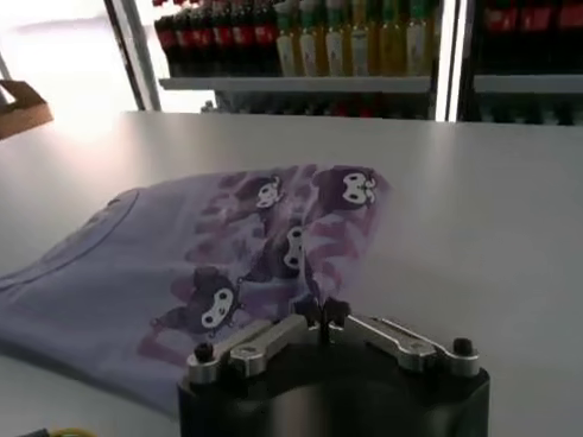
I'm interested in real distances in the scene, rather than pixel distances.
> I want to know how far the point at (329, 103) is from the point at (182, 52). No need to be exact.
49 cm
> please estimate depth for the point at (11, 404)
No need to be exact.
24 cm
> I want the one farther from the camera, the point at (182, 52) or the point at (73, 90).
the point at (73, 90)
> What's the additional depth of the point at (329, 103) compared with the point at (568, 378)? No need to be exact.
111 cm
